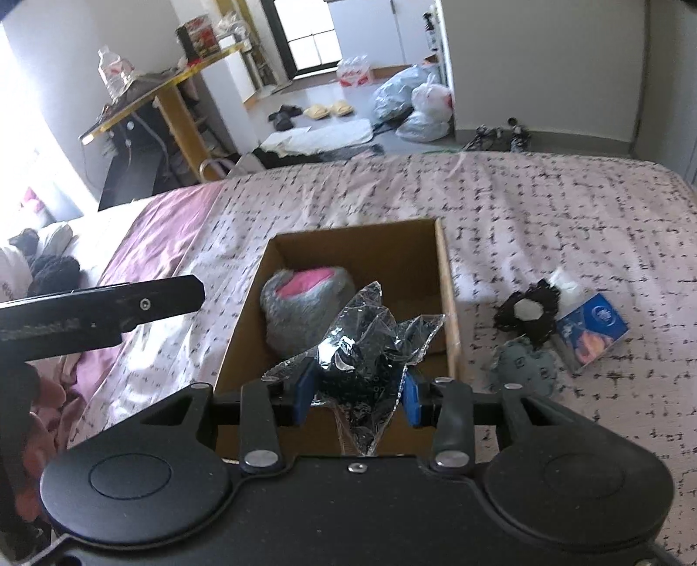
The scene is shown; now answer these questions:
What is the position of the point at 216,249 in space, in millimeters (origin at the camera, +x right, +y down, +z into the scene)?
(-224, -59, 481)

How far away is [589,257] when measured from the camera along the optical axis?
306mm

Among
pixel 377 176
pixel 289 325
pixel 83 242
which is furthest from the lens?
pixel 83 242

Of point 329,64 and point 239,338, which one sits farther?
point 329,64

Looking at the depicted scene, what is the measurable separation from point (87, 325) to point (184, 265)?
44.1 centimetres

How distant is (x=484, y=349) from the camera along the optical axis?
27.6 centimetres

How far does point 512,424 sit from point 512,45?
4.706 feet

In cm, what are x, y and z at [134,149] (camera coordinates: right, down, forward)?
(-94.8, -58.3, 105.0)

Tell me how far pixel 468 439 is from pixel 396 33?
8.621 feet

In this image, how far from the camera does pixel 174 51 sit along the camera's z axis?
1.042 metres

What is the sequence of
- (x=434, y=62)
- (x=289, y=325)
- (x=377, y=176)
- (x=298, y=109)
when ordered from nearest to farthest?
(x=289, y=325) → (x=377, y=176) → (x=434, y=62) → (x=298, y=109)

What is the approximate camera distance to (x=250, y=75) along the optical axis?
2397 mm

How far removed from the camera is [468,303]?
31.1 cm

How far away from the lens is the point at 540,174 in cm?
39.9

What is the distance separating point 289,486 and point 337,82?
2.855 meters

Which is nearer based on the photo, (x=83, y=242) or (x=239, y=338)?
(x=239, y=338)

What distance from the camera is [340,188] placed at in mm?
484

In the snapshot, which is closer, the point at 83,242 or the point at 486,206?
the point at 486,206

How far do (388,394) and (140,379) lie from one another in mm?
370

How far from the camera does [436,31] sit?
1130 mm

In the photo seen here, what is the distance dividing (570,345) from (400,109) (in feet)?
4.800

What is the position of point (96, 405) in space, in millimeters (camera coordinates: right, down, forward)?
(-364, 165, 320)

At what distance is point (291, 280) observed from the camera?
0.855ft
